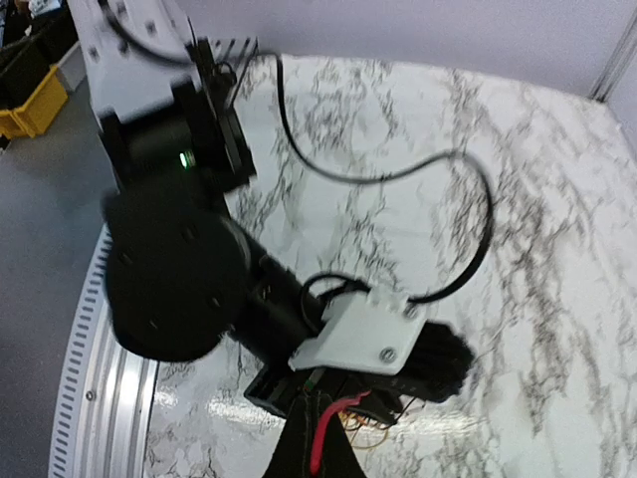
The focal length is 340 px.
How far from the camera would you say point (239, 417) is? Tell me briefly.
Roughly 28.0 cm from the viewpoint.
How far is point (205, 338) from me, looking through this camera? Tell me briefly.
11.8 cm, roughly.
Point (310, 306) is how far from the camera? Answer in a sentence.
It's roughly 20.1 cm from the lens.
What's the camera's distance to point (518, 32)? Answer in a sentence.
It's about 46.7 cm away.
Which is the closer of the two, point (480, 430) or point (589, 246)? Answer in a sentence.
Point (480, 430) sits closer.
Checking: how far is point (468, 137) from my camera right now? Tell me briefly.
42.8 cm from the camera.
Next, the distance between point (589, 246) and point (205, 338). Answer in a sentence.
It comes to 45.9 cm.
